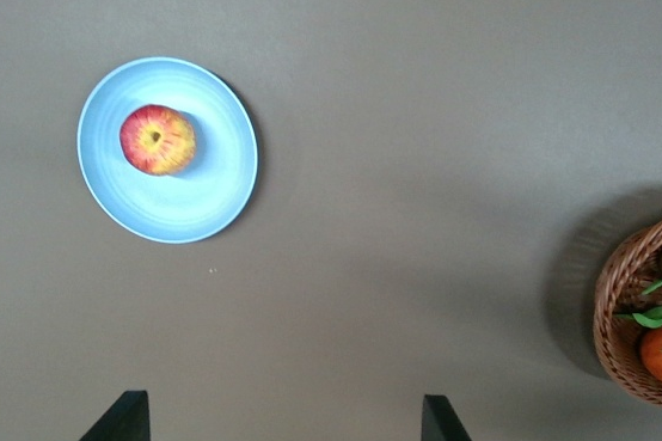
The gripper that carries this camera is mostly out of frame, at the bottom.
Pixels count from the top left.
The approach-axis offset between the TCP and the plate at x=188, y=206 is 15 inches.
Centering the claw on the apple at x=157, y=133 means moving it 6 inches left and 6 inches up.
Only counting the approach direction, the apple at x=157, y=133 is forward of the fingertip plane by 12 inches.
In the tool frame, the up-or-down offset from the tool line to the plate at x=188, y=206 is 3 inches up.
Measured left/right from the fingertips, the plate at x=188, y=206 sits 5 inches left.
